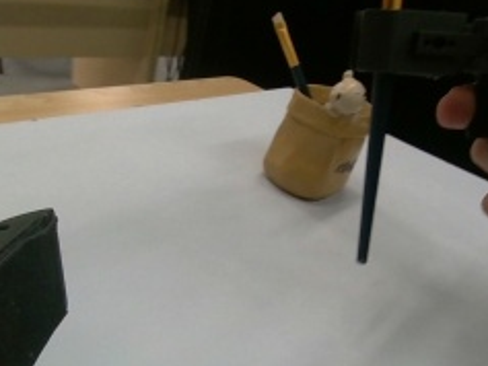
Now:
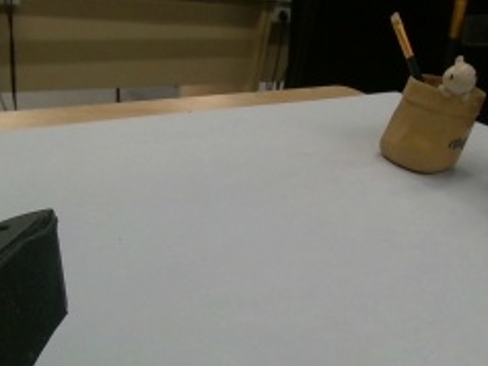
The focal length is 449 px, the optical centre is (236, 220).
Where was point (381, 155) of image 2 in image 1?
[265, 176]
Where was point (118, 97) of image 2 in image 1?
[0, 70]
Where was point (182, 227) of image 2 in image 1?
out of view
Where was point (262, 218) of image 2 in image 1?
[104, 287]
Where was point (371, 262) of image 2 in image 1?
[238, 343]
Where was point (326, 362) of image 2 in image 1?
out of view
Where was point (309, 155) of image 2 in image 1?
[181, 179]
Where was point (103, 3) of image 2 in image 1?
out of view
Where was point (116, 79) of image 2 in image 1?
out of view
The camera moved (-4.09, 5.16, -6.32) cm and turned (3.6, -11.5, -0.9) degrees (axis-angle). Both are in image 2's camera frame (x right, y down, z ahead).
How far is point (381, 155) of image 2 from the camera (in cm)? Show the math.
Match in image 1: (265, 176)
Lens distortion: small
Corrected for the turn = (265, 176) rotated by (-3.6, 11.5, 0.9) degrees = (358, 205)
Parallax in y = 205 - 155 = 50 px
Pixels from centre = 205 - 220 = -15 px
Depth = (focal length × move down - pixels from centre × move ahead) / parallax = (449 × 5.16 - (-15) × (-6.32)) / 50 = (2316.84 - 94.8) / 50 = 2222.04 / 50 = 44.4 cm
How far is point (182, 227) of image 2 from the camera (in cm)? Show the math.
Match in image 1: out of view, so can't triangulate
Estimated depth ≈ 28.6 cm
